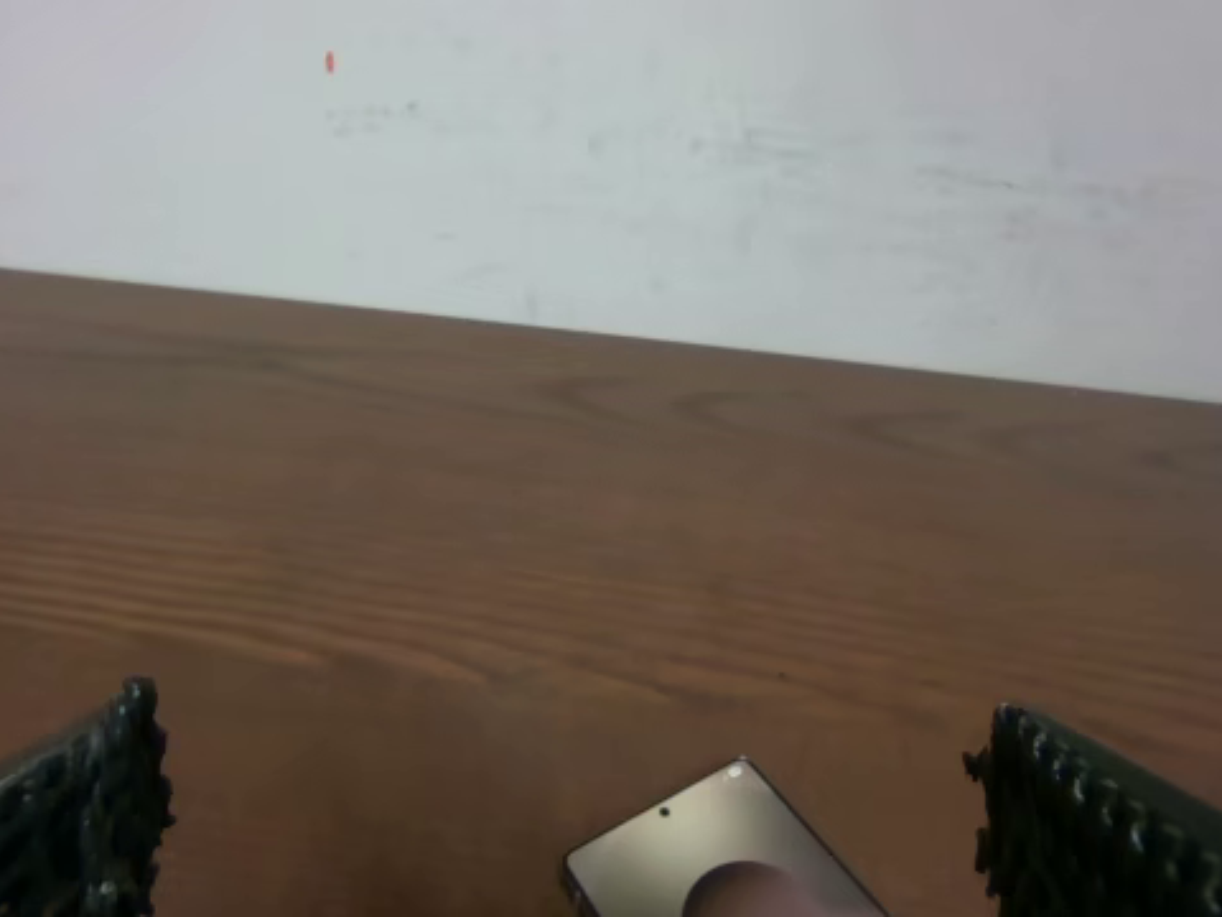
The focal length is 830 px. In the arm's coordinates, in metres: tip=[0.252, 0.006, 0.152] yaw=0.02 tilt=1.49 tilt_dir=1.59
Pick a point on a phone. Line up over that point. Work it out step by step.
Phone: pixel (716, 854)
Spot straight below the gripper: below the picture
Offset right in the picture: about 0.055 m
Offset up in the picture: about 0.091 m
Picture right, in the arm's axes = (cos(yaw), sin(yaw)) = (cos(0.02), sin(0.02)) = (1.000, 0.020)
Picture up, in the arm's axes = (-sin(yaw), cos(yaw)) = (-0.020, 1.000)
Move = offset right * picture right + offset up * picture up = 0.055 * (1.000, 0.020) + 0.091 * (-0.020, 1.000) = (0.053, 0.092) m
New position = tip + move = (0.252, 0.006) + (0.053, 0.092) = (0.305, 0.098) m
Length of the move = sqrt(0.053^2 + 0.092^2) = 0.106 m
Lined up already (within 0.02 m)? 0.106 >= 0.02, so no
